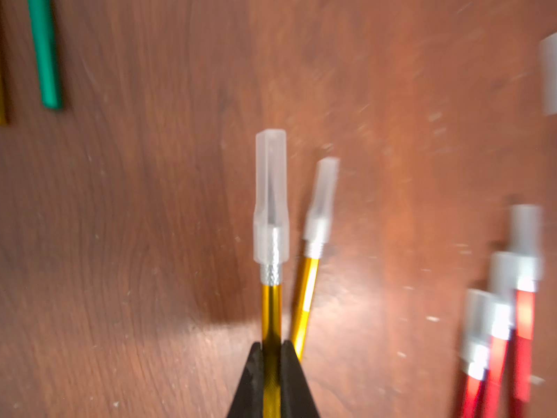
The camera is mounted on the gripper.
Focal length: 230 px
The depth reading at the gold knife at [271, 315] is 3 inches.
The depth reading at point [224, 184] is 5 inches.
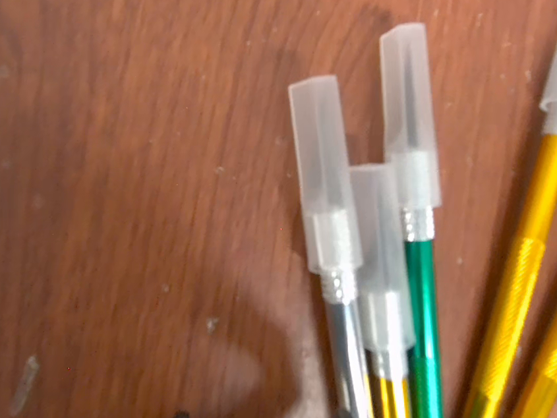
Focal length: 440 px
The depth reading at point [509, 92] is 5 inches.
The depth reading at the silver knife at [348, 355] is 4 inches.
